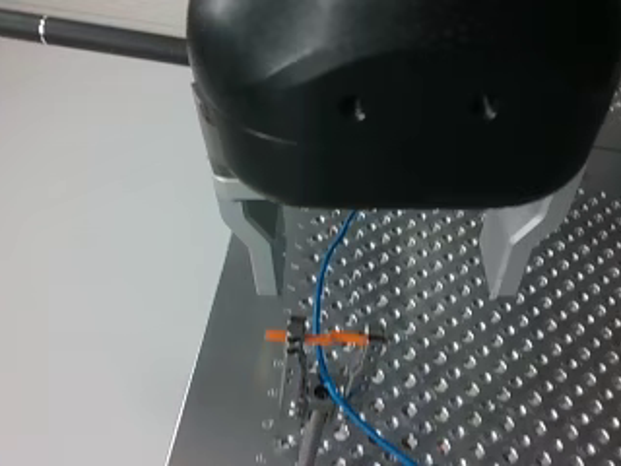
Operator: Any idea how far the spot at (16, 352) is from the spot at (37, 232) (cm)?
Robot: Around 10.6 cm.
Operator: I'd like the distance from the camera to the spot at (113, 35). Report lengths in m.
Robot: Around 0.645 m.
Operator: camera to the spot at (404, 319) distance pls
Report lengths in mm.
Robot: Around 397 mm.
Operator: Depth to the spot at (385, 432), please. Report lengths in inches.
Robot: Around 13.4 in.
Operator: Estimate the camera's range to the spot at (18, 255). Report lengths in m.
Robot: Around 0.426 m.
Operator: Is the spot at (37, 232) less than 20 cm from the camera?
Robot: No.
